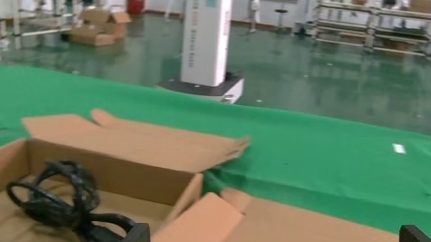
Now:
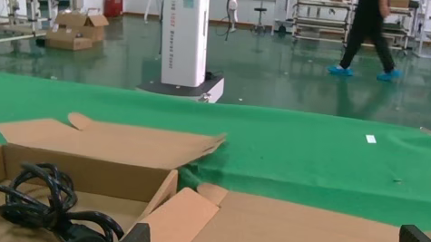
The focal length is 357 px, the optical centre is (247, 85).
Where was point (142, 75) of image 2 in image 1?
[161, 73]
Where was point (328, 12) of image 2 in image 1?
[349, 15]
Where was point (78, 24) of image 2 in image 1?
[101, 20]
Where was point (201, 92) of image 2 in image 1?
[222, 93]
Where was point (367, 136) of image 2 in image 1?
[395, 145]
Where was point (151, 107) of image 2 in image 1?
[174, 106]
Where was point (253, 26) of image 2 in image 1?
[273, 28]
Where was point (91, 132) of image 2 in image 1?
[113, 130]
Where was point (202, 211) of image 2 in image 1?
[226, 218]
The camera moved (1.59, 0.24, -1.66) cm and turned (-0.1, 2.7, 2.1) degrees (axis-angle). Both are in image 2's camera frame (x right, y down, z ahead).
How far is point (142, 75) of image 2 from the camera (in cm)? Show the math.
Match in image 1: (161, 73)
Lens distortion: small
With the camera's turn undone = (161, 73) rotated by (0.1, -2.7, -2.1) degrees = (143, 76)
Parallax in x = 143 − 142 = 1 px, too small to triangulate
Estimated depth ≈ 378.5 cm
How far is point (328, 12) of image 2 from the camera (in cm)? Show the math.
Match in image 1: (349, 15)
Lens distortion: small
With the camera's turn undone = (349, 15) rotated by (0.1, -2.7, -2.1) degrees = (328, 12)
Parallax in x = 328 − 328 = 0 px, too small to triangulate
Estimated depth ≈ 647.7 cm
